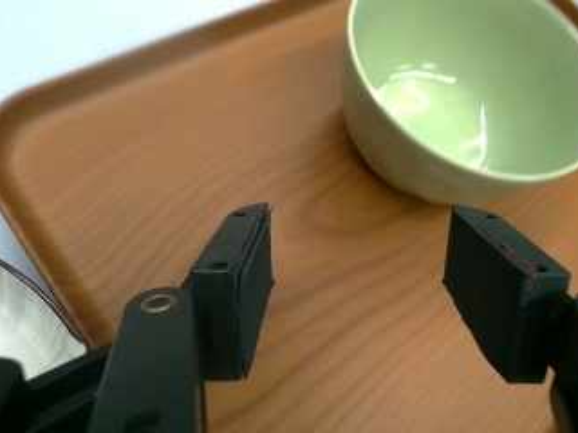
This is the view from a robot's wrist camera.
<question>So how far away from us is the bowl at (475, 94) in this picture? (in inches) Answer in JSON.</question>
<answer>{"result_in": 8.5}</answer>
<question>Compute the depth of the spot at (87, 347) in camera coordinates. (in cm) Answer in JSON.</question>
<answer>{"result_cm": 14.6}</answer>
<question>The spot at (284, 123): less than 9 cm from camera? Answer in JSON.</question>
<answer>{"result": false}</answer>
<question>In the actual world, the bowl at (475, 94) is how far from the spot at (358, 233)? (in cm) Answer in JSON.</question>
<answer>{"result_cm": 11.1}</answer>
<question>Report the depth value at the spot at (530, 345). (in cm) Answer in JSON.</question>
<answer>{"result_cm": 7.1}</answer>
